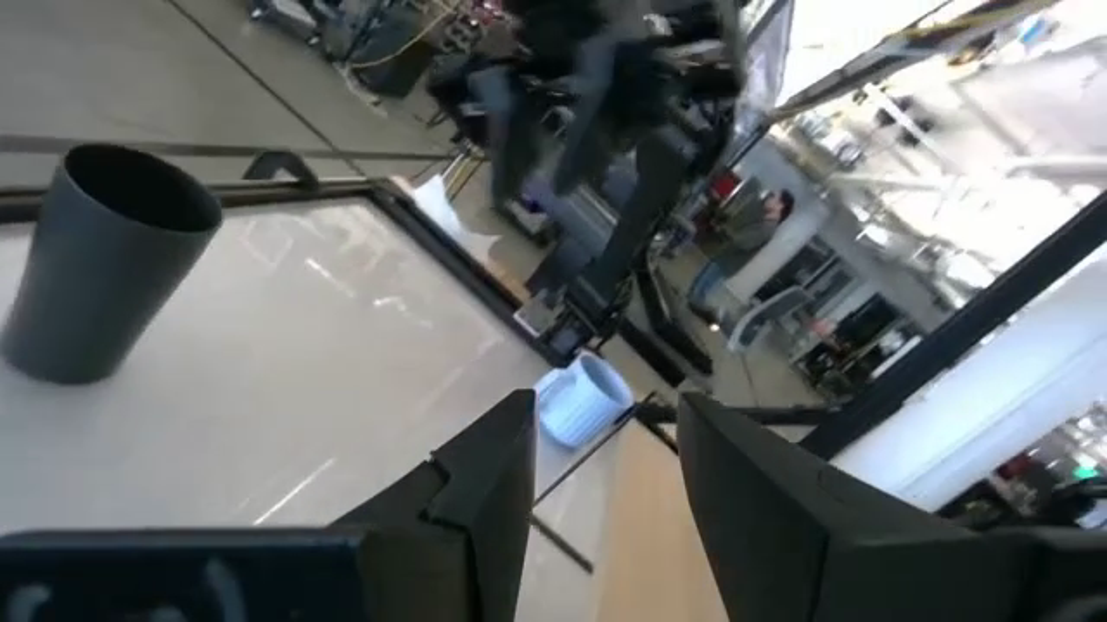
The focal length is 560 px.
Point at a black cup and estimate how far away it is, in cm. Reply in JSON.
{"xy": [104, 260], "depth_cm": 29.0}
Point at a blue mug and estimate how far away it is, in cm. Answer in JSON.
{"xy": [583, 401], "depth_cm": 63.6}
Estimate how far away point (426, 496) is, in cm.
6.5
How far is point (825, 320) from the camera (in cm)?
451.8
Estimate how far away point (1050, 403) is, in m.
2.009
